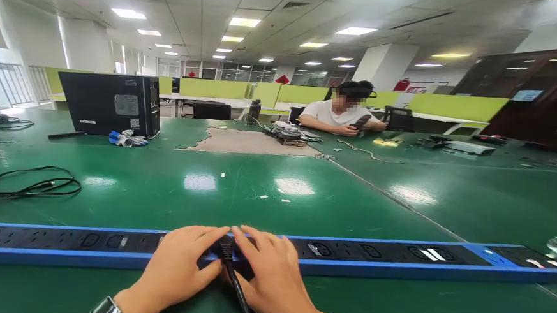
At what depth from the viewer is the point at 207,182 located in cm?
57.5

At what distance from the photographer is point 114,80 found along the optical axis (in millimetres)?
675

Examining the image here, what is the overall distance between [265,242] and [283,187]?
35.8 cm

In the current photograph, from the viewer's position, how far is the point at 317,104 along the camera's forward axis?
1.93 meters

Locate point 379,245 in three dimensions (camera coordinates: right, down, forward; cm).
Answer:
(16.5, 21.0, 44.8)

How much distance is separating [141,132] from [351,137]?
1.51 meters

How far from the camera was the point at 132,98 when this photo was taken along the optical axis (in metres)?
0.74

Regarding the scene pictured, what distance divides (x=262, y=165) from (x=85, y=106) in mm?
899

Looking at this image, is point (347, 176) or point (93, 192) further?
point (347, 176)

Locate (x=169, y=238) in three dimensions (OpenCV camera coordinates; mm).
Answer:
(-151, 162, 258)

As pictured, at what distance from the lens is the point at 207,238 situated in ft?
0.88

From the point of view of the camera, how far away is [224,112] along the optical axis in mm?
2124

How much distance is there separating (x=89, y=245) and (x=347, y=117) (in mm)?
2059

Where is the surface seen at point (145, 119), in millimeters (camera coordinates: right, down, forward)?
(-594, -237, 797)

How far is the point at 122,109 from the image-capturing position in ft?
2.45

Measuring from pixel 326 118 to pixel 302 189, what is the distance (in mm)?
1476

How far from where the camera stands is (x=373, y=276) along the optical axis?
38.9cm

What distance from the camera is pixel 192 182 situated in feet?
1.81

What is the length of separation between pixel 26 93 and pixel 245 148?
6023 millimetres
